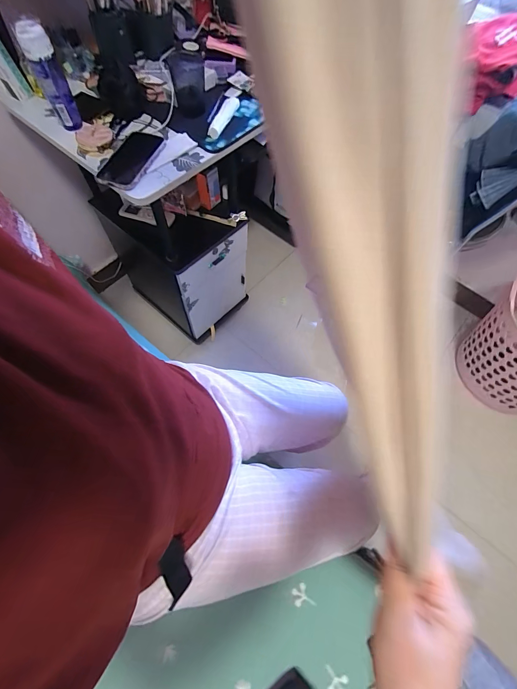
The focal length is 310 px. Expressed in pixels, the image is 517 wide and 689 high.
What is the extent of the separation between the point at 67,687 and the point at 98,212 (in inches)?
39.27

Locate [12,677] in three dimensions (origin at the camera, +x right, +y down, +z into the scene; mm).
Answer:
(-113, 153, 144)

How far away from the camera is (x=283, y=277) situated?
1.432 metres

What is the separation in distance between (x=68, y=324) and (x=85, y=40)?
91.3cm

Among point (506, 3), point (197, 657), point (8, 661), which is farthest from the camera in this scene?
point (506, 3)

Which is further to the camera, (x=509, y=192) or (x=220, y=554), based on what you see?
(x=509, y=192)

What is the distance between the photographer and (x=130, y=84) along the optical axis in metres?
0.674

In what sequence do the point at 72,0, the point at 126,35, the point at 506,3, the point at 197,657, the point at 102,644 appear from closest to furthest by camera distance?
the point at 102,644, the point at 197,657, the point at 72,0, the point at 126,35, the point at 506,3

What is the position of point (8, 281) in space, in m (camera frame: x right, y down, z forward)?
(-0.149, -0.038, 0.188)

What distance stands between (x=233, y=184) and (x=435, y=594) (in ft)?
4.750

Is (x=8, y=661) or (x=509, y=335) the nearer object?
(x=8, y=661)

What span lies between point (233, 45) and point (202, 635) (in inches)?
49.64

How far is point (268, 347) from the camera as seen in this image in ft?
4.394

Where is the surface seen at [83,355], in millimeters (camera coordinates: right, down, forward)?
(-117, 7, 211)

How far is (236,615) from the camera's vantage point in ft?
1.721

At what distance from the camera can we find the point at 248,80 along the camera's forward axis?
30.06 inches

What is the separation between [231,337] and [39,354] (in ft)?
3.818

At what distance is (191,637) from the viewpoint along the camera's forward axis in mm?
506

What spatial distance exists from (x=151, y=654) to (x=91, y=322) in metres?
0.559

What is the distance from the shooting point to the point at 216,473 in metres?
0.433

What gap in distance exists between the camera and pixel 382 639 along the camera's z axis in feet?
0.662

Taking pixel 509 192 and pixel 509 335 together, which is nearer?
pixel 509 192

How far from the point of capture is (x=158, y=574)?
14.35 inches
